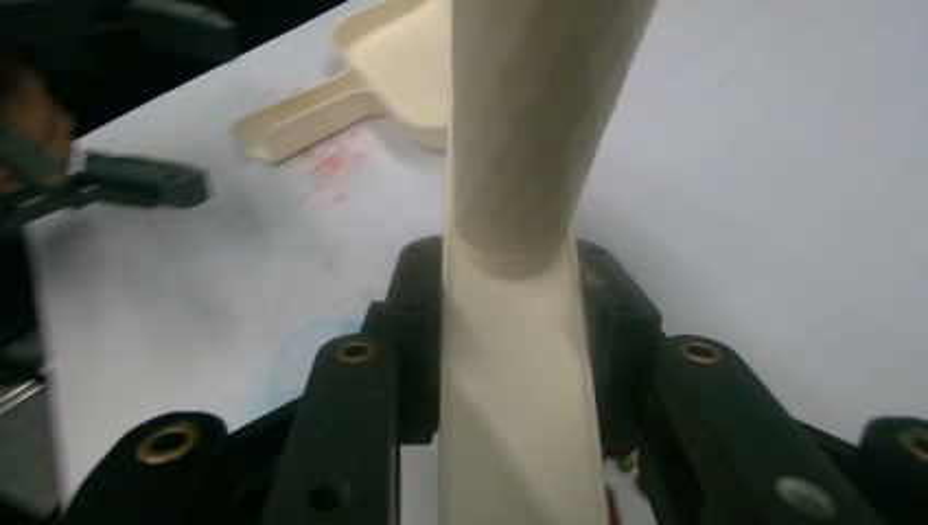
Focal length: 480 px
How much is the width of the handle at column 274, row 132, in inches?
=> 1.3
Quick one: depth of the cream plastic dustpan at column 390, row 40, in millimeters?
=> 344
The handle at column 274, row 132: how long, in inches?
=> 3.3
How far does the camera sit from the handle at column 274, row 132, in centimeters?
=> 26.7
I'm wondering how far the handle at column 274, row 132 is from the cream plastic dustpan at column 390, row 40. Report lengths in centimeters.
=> 12.8
